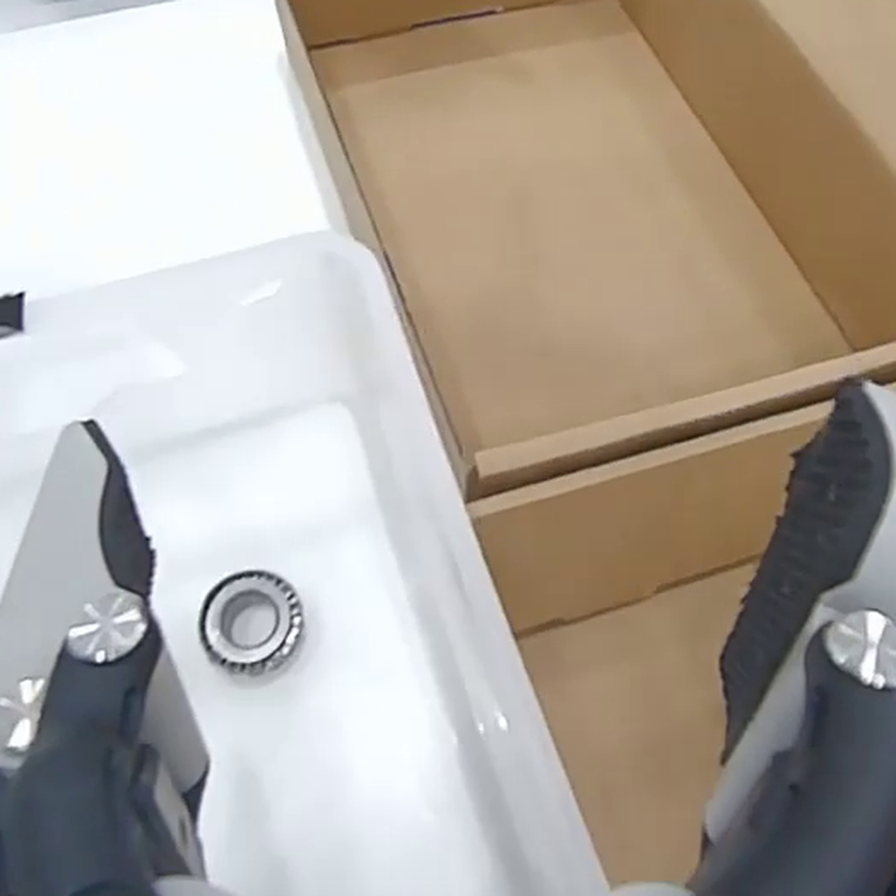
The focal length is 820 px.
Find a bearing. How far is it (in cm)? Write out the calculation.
Pixel: (248, 618)
Edges: (241, 675), (262, 571)
Apparent size = √((262 − 241)² + (675 − 571)²) = 106 px
Actual size ≈ 3.7 cm
Distance = focal length × actual size / apparent size = 820 × 3.7 / 106 = 28.6 cm
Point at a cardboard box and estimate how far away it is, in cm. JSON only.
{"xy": [655, 518], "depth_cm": 28.1}
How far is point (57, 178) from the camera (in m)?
0.419
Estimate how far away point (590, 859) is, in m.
0.190
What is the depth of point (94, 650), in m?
0.086
